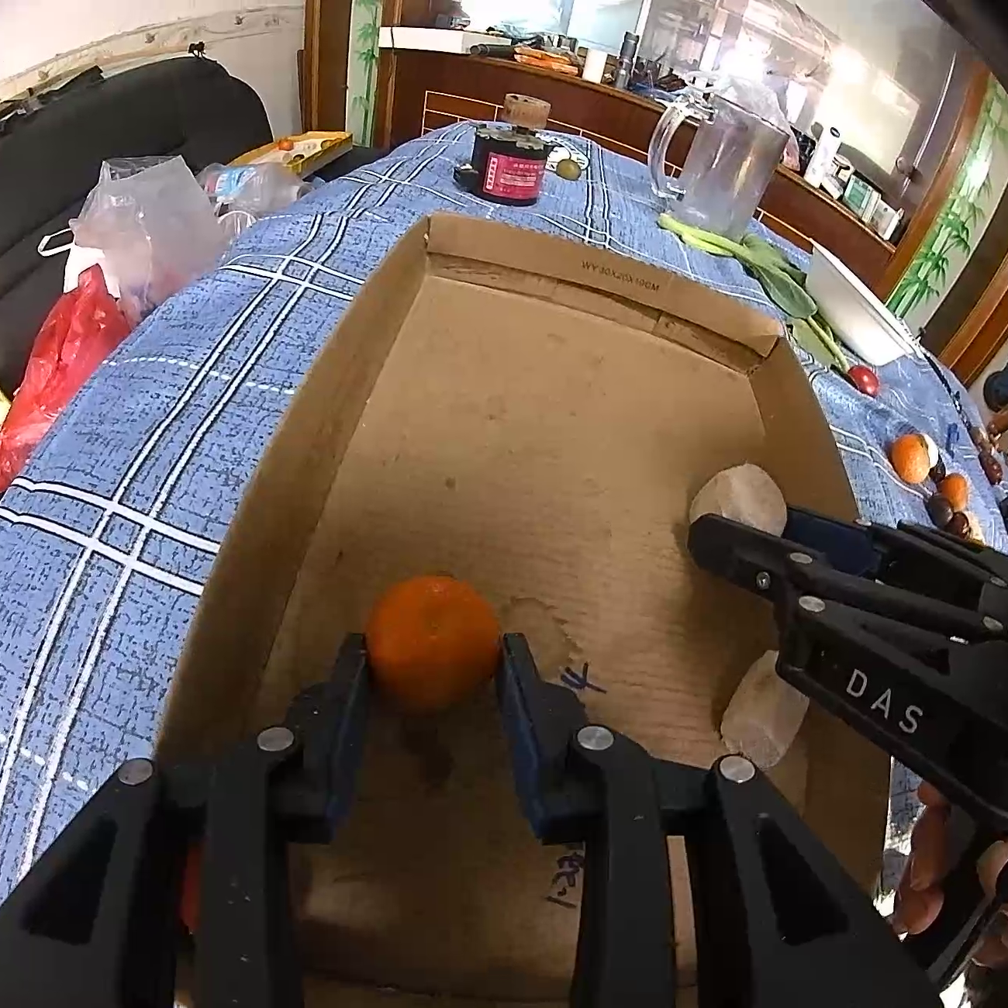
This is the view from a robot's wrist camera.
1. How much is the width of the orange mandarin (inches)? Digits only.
1.3
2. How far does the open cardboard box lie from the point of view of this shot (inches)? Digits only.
5.6
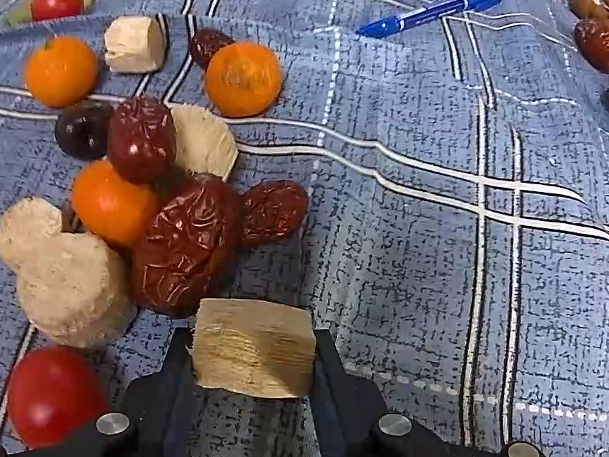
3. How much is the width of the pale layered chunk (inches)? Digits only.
1.2
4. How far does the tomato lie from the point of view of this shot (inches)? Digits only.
4.0
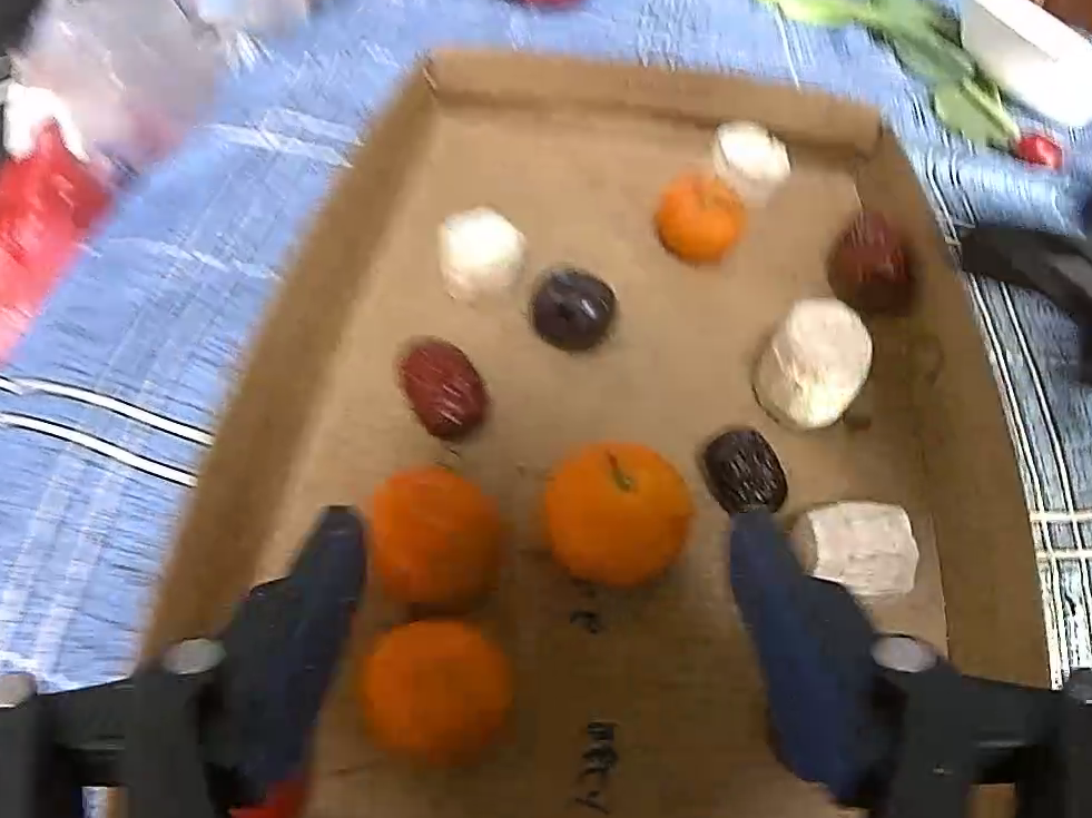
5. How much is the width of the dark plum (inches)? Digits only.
1.0
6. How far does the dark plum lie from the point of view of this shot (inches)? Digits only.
7.9
